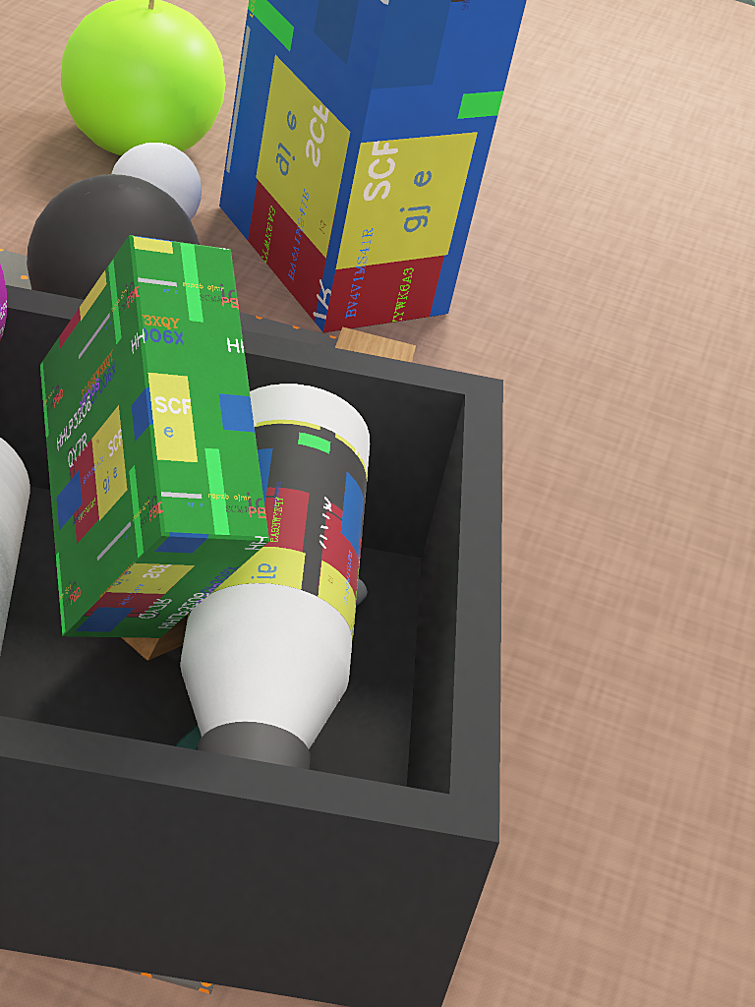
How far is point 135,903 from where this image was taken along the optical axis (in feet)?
1.443

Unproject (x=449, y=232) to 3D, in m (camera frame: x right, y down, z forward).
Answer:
(0.030, -0.113, 0.713)

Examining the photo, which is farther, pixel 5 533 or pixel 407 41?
pixel 407 41

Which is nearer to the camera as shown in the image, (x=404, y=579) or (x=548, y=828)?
(x=548, y=828)

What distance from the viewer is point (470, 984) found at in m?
0.476

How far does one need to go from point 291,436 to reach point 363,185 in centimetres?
20.4

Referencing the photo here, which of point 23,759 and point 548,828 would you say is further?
point 548,828

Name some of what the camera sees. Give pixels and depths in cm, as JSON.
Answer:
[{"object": "bottle", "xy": [289, 591], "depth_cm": 46.3}]

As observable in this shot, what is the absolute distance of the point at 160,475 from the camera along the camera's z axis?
425 mm

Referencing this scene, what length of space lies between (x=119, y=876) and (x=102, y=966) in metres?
0.039

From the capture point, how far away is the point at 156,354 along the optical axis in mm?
439

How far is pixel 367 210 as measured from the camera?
0.683 m

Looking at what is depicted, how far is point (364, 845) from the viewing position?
1.379 feet

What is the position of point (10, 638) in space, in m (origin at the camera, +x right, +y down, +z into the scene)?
(-0.116, 0.043, 0.540)

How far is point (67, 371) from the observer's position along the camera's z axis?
19.21 inches

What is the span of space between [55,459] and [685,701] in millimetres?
230

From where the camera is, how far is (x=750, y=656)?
606mm

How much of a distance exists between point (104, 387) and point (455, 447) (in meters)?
0.142
